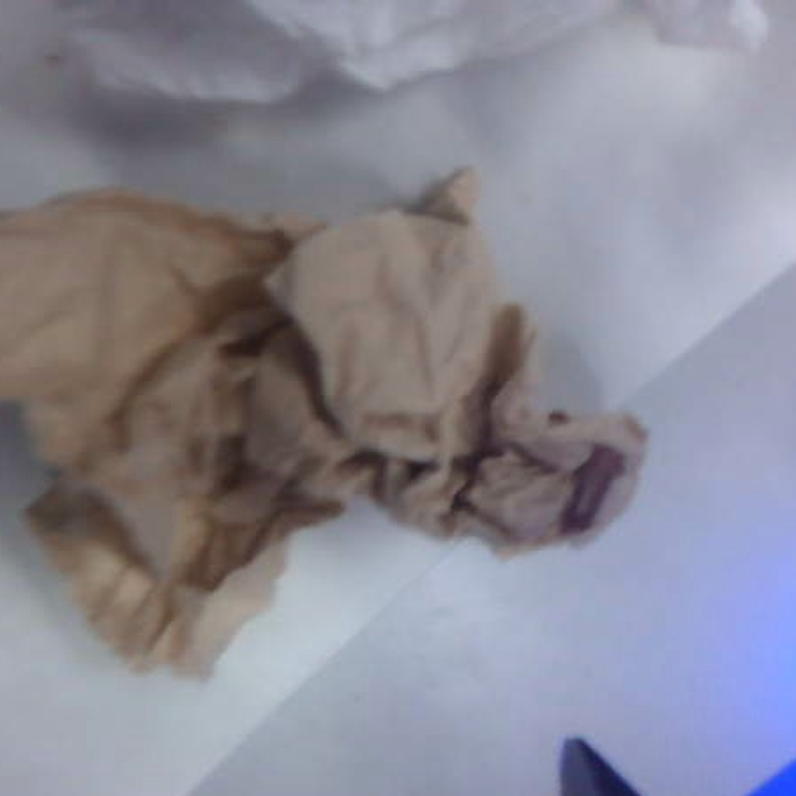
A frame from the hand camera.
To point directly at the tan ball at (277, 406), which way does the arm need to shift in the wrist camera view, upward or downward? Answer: up
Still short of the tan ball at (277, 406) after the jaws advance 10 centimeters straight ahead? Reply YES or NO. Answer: NO
